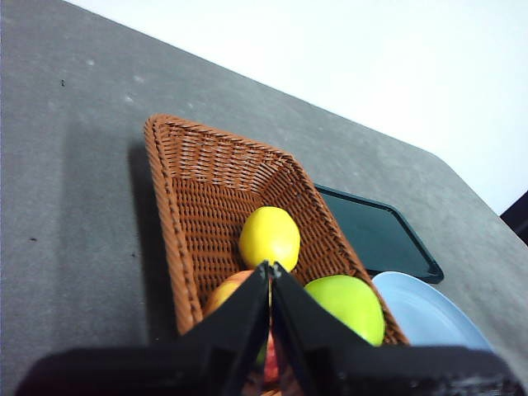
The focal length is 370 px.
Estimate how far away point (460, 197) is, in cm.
96.7
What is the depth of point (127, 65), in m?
0.563
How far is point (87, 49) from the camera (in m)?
0.535
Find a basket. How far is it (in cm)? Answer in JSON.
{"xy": [213, 175], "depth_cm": 43.1}
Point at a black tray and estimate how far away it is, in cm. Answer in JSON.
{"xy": [380, 234], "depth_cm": 57.2}
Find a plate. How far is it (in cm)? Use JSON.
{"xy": [430, 319], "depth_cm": 47.2}
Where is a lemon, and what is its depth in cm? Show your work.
Location: (270, 237)
Opposite edges: (241, 235), (300, 240)
Size in pixels = √((300 − 241)² + (240 − 235)²) = 59 px
Physical size ≈ 5.4 cm
Depth = focal length × physical size / size in pixels = 370 × 5.4 / 59 = 33.9 cm
